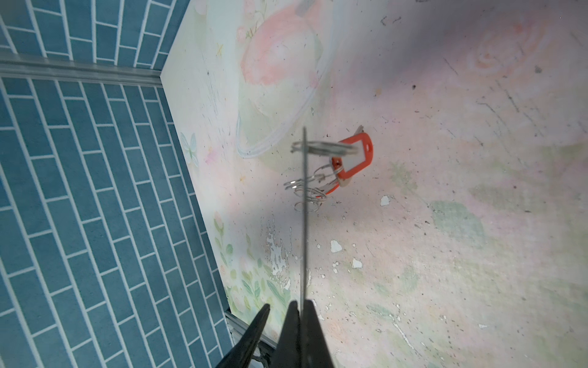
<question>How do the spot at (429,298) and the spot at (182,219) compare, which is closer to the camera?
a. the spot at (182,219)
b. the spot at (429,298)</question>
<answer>b</answer>
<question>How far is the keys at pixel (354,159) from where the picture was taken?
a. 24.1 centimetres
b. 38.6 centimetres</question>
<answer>a</answer>
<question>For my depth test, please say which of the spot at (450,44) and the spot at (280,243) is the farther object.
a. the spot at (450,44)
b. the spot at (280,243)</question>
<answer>b</answer>
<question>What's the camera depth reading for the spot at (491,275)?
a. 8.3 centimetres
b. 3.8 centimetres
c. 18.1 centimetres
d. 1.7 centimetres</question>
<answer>c</answer>
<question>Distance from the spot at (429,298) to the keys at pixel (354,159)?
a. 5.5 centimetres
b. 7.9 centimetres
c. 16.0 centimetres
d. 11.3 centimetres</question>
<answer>c</answer>
